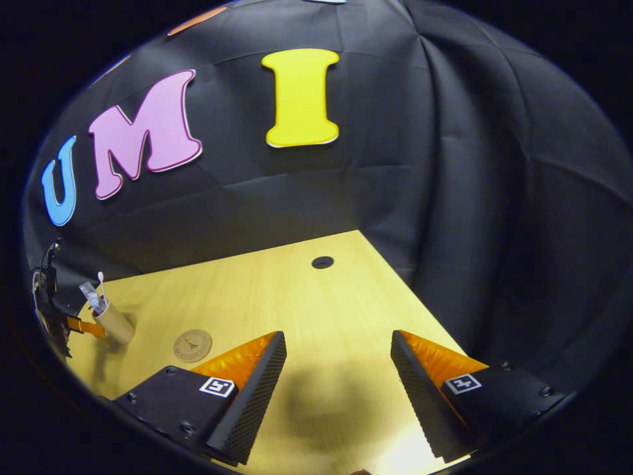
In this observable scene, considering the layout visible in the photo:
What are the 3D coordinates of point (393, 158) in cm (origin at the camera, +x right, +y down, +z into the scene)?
(20.3, -24.2, 50.5)

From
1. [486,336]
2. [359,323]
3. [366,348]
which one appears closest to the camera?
[366,348]

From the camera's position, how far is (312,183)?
0.521 m

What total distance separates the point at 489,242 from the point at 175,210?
0.811m

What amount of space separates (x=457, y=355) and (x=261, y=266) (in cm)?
49.8

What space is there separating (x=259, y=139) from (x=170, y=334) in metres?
0.517

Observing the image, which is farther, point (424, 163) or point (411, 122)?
point (424, 163)

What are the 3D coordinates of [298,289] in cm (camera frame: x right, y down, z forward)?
(-3.8, 12.0, 42.4)

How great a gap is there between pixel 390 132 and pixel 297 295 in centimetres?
49.6

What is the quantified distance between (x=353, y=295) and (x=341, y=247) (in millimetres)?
202

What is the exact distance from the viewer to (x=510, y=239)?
1.110 feet

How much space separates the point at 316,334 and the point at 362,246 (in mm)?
307

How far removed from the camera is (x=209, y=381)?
0.065 metres

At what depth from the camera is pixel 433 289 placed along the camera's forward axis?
55.6 cm

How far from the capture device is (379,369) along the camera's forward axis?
22.1 cm

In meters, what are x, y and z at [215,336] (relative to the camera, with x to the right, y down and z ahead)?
(-0.186, 0.200, 0.314)

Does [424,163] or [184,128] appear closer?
[184,128]

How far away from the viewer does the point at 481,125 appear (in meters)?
0.318

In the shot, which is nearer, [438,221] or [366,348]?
[366,348]

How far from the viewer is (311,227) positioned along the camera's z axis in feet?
1.966

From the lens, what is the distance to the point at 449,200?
0.458 meters

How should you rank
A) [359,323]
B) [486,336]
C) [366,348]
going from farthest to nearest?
[486,336] → [359,323] → [366,348]

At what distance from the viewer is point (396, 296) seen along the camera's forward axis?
35.3 cm
